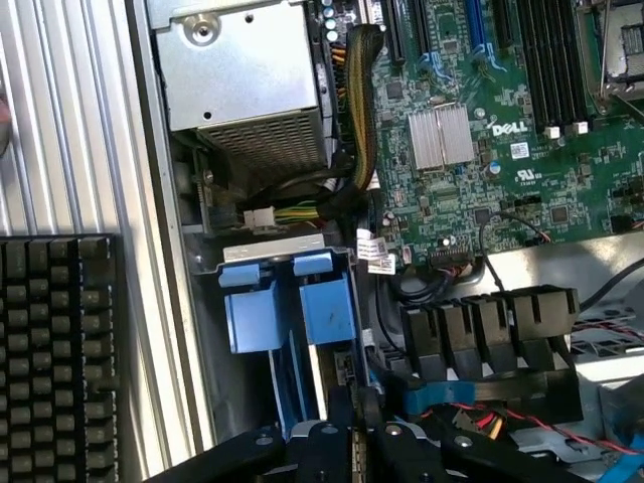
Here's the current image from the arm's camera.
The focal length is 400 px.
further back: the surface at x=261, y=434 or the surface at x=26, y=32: the surface at x=26, y=32
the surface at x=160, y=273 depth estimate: 0.337 m
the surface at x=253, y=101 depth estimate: 0.161 m
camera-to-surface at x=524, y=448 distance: 0.223 m
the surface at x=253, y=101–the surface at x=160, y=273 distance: 0.223 m
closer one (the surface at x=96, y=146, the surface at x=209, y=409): the surface at x=209, y=409
